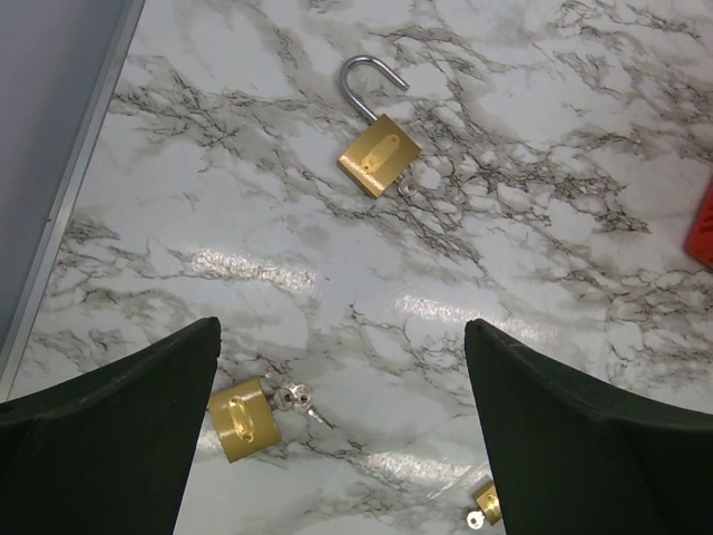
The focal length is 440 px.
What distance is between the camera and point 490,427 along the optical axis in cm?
12.3

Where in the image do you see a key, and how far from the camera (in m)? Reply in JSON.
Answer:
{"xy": [299, 401], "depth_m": 0.377}

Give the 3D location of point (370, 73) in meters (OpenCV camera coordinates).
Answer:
(0.011, -0.194, 0.422)

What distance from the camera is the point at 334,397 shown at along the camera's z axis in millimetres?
384

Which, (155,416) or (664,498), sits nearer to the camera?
(664,498)

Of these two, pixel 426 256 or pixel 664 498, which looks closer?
pixel 664 498

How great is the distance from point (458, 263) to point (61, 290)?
0.344 meters

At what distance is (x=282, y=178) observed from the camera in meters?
0.394

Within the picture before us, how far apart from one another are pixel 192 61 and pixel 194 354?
35.1 cm

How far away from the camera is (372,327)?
39.7 centimetres

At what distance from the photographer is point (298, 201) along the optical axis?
395 millimetres

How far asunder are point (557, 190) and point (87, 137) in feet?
1.461

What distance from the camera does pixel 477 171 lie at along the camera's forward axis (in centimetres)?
43.4

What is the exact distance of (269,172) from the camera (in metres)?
0.392

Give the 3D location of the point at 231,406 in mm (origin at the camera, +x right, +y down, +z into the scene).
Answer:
(-104, 108, 352)

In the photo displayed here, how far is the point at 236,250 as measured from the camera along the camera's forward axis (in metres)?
0.380

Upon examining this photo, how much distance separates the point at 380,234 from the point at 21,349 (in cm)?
31.0

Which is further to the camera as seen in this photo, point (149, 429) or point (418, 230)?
point (418, 230)

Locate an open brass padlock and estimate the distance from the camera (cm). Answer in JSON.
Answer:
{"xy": [379, 156], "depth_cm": 39.6}
